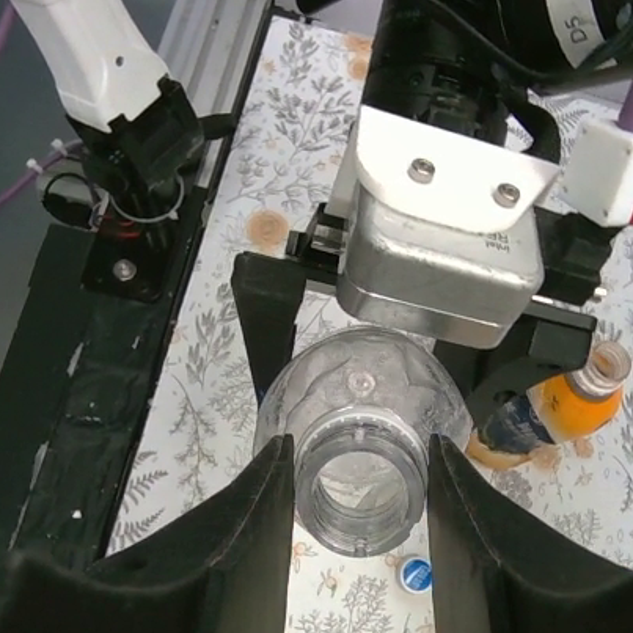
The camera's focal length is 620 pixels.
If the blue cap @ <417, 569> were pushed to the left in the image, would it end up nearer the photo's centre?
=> yes
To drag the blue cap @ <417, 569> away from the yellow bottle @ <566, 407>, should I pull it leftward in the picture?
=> yes
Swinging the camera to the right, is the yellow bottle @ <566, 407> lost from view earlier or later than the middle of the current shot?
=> later
